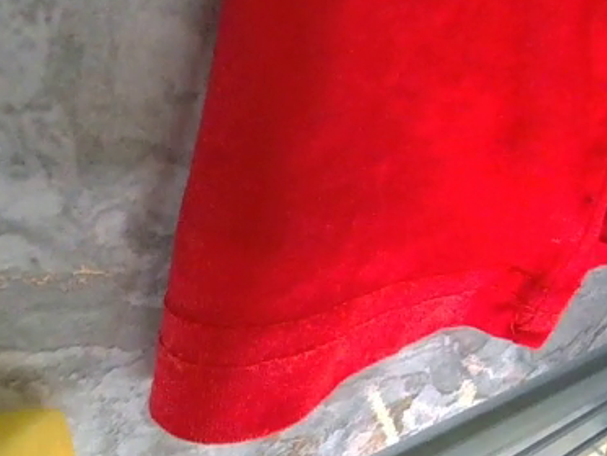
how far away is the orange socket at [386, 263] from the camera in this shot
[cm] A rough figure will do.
No orange socket in view
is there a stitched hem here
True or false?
True
